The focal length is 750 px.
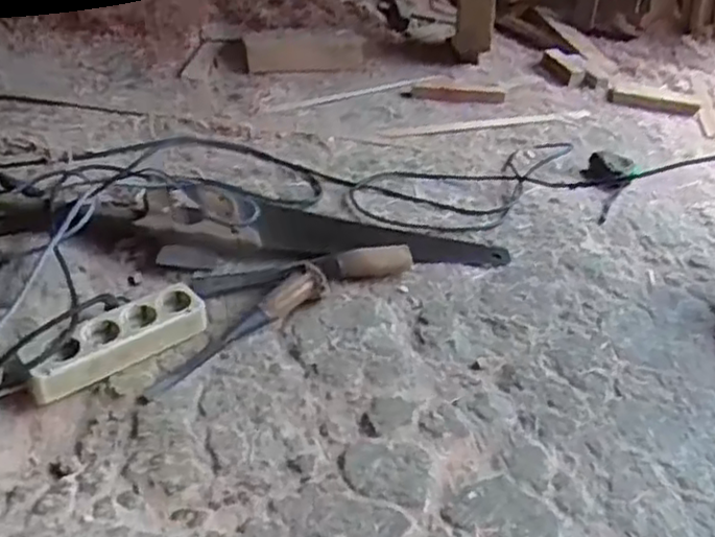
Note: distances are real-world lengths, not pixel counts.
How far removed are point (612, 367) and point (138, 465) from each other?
540mm

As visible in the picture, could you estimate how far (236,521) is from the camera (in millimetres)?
694

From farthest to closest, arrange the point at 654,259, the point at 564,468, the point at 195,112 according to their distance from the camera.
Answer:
the point at 195,112 > the point at 654,259 > the point at 564,468

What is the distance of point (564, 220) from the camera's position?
116.0 cm

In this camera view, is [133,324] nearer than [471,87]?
Yes

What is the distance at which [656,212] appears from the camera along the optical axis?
1.20m

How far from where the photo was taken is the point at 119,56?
4.963 ft

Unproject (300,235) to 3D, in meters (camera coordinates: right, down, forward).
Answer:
(-0.080, -0.046, 1.046)

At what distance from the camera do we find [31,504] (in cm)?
68.1

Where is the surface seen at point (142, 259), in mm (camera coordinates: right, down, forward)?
(-281, -12, 983)

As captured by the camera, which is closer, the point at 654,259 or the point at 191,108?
the point at 654,259

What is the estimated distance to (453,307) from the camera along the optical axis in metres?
0.96

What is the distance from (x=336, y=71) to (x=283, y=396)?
0.89 meters

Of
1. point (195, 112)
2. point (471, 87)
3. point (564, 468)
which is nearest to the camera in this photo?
point (564, 468)

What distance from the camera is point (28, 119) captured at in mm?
1262

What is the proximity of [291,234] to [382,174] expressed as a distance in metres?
0.25

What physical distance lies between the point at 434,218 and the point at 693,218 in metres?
0.43

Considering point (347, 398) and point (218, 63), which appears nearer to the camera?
point (347, 398)

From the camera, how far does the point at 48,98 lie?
1325 mm

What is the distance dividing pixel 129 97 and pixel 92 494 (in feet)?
2.80

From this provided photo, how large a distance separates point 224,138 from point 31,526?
76.1 cm

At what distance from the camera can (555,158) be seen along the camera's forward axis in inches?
51.78

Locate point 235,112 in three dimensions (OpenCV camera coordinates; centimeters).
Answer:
(-22.4, -28.6, 136.6)
